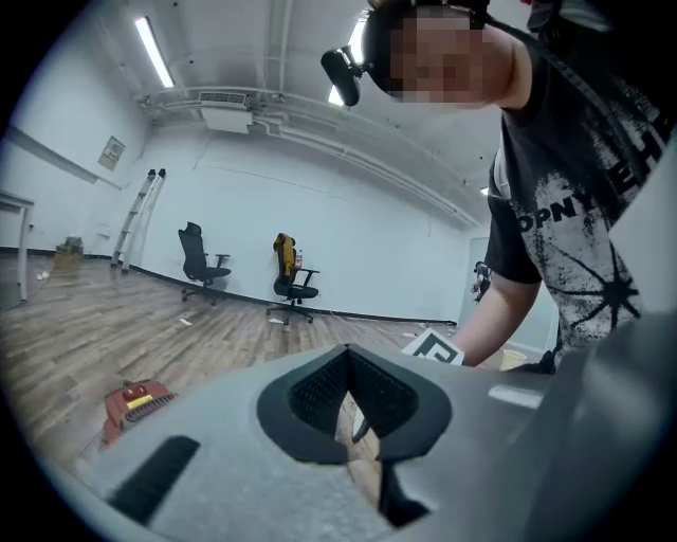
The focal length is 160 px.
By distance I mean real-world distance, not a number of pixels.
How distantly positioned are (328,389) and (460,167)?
4456 mm

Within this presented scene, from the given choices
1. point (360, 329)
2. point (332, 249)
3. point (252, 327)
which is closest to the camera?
point (252, 327)

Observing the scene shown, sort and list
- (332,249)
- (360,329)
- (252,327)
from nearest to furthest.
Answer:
(252,327) → (360,329) → (332,249)

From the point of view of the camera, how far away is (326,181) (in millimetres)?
2760

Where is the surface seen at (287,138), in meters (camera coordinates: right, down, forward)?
(-1.016, -2.469, 2.396)

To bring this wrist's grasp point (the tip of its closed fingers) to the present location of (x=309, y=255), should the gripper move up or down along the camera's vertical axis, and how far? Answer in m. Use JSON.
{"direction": "up", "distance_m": 0.314}

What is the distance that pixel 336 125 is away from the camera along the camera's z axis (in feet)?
7.581

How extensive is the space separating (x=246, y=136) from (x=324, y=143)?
153.5cm

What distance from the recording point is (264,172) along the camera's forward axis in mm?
2460

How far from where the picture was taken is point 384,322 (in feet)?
9.511

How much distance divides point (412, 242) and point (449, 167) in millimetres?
1931

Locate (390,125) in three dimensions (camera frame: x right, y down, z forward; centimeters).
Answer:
(91.1, -269.0, 229.0)

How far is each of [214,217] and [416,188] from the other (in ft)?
13.514

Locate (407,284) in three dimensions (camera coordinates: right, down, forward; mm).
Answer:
(1449, 308, 3349)

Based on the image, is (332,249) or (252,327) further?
(332,249)

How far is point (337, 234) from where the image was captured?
291.3cm

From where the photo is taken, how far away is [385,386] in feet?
0.222

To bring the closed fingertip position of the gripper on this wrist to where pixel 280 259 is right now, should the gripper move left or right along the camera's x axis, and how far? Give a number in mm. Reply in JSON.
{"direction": "left", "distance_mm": 903}

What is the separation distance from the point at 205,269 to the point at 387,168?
3.745m

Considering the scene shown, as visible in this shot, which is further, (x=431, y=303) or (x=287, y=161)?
(x=431, y=303)

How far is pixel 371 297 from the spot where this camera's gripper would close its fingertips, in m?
3.143

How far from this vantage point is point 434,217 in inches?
136.28

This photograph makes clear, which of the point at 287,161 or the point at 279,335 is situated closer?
the point at 279,335

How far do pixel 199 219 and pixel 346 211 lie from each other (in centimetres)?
273.0

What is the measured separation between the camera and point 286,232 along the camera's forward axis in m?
2.665

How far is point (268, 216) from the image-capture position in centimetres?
256.1

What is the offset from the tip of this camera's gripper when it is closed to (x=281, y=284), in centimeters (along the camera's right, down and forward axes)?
(-86.1, 14.7, 208.5)
